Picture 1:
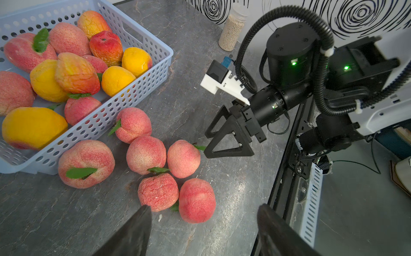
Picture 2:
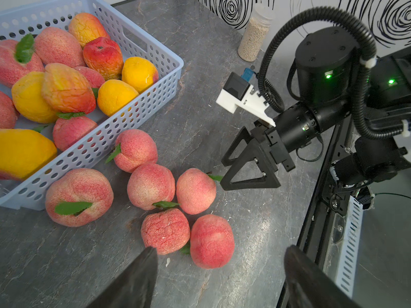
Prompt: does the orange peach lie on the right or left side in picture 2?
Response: left

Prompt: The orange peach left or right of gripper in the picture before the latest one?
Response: left

